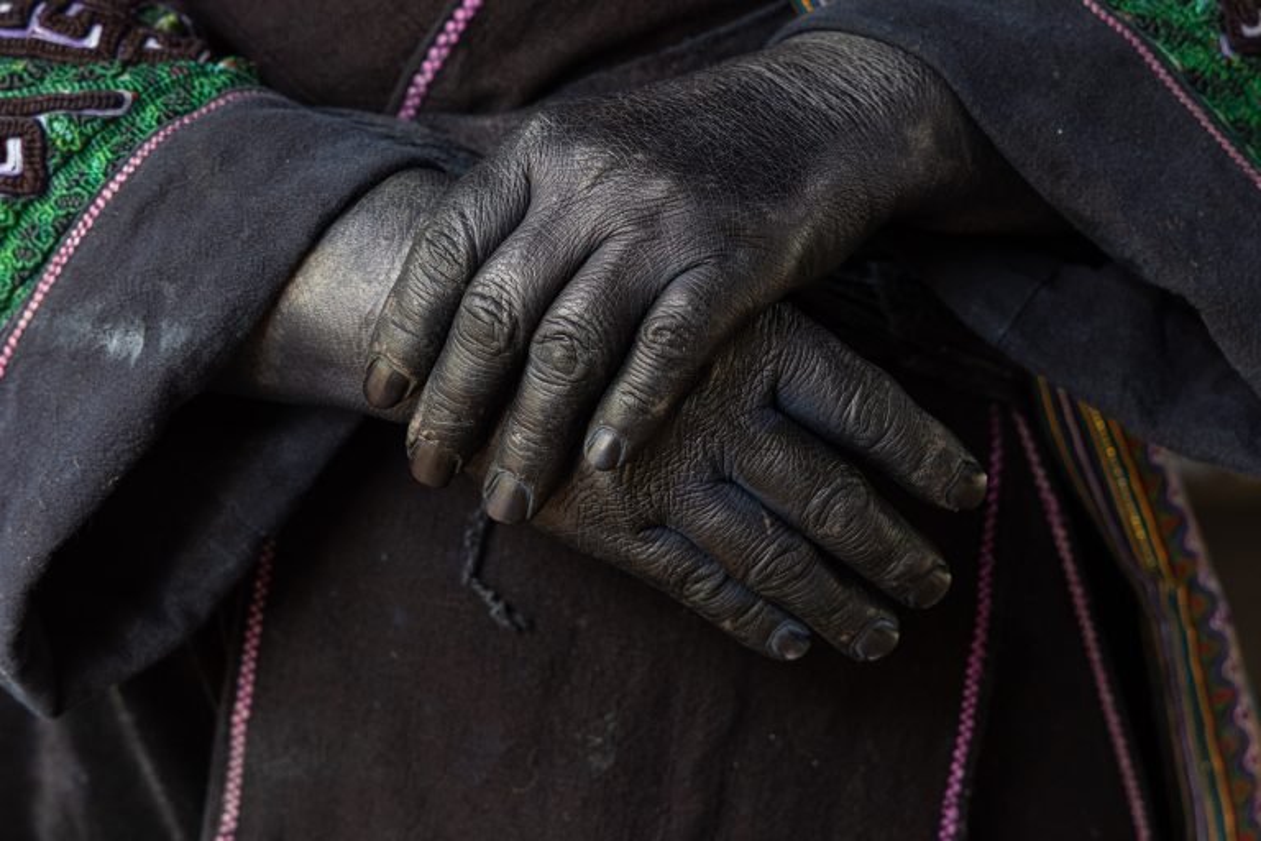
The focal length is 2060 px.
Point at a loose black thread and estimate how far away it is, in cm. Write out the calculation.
Position in the image: (481, 587)
Opposite edges: (468, 518), (508, 629)
Size in pixels = √((508 − 468)² + (629 − 518)²) = 118 px
True size ≈ 3.4 cm
Depth = focal length × true size / size in pixels = 2060 × 3.4 / 118 = 59.4 cm
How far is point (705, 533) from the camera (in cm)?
51.6
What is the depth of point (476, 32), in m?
0.59
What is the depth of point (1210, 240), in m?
0.53
